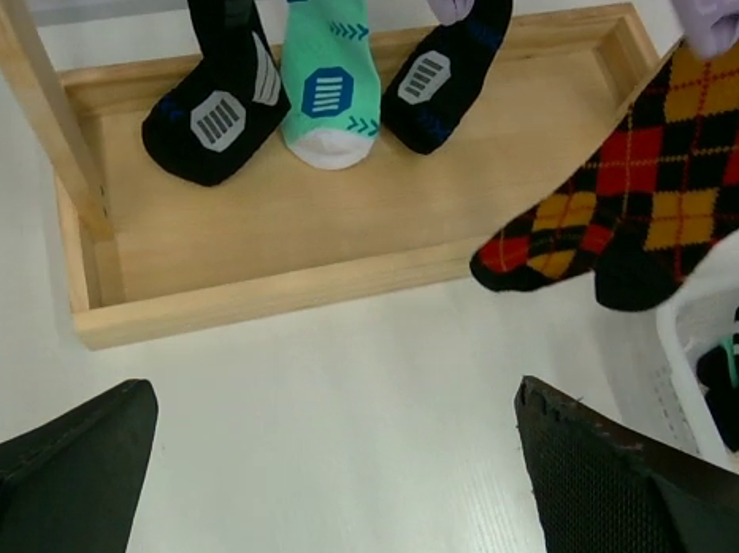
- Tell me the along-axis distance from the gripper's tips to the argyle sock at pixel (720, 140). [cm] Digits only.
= 11.5
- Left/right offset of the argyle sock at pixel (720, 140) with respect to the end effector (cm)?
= right 14.4
